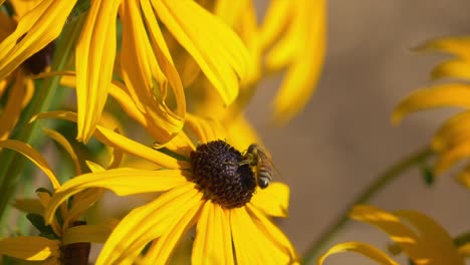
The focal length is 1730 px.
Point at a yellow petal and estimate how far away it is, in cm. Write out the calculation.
Position in the image: (122, 143)
Edges: (37, 114), (188, 167)
Apparent size = √((188 − 37)² + (167 − 114)²) = 160 px
True size ≈ 4.0 cm
Distance from the camera = focal length × true size ÷ apparent size = 1730 × 4.0 ÷ 160 = 43.2 cm
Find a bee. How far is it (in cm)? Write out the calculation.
Position in the image: (259, 165)
Edges: (250, 145), (268, 185)
Apparent size = √((268 − 250)² + (185 − 145)²) = 44 px
True size ≈ 1.2 cm
Distance from the camera = focal length × true size ÷ apparent size = 1730 × 1.2 ÷ 44 = 47.2 cm
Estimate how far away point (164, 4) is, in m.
0.447
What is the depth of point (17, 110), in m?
0.460
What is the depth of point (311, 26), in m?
0.590
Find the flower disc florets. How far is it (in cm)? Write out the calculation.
Position in the image: (223, 174)
Edges: (199, 146), (246, 203)
Apparent size = √((246 − 199)² + (203 − 146)²) = 74 px
True size ≈ 2.0 cm
Distance from the camera = focal length × true size ÷ apparent size = 1730 × 2.0 ÷ 74 = 46.8 cm
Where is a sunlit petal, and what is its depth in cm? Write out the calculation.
Position in the image: (116, 184)
Edges: (52, 197), (183, 173)
Apparent size = √((183 − 52)² + (197 − 173)²) = 133 px
True size ≈ 3.3 cm
Distance from the camera = focal length × true size ÷ apparent size = 1730 × 3.3 ÷ 133 = 42.9 cm
